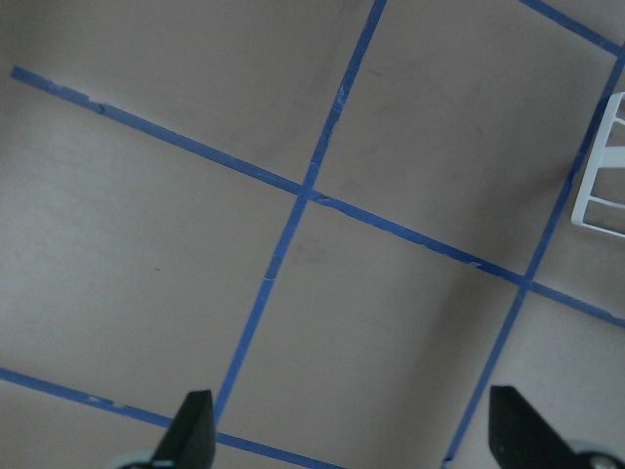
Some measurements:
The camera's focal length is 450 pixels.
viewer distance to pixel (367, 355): 0.430m
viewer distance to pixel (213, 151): 0.383m
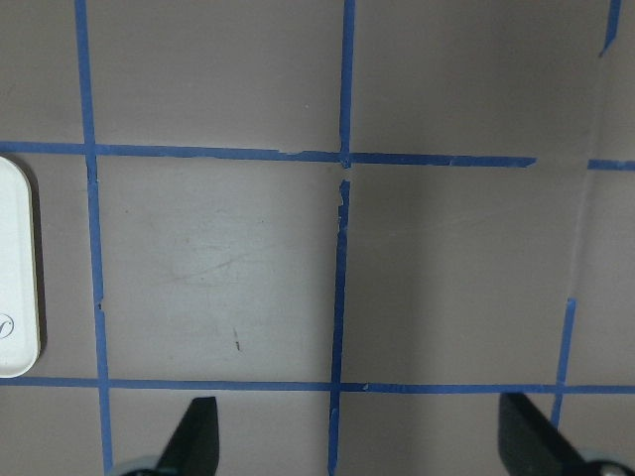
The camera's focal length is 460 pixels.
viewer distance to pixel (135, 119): 0.426m
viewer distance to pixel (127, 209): 0.442m
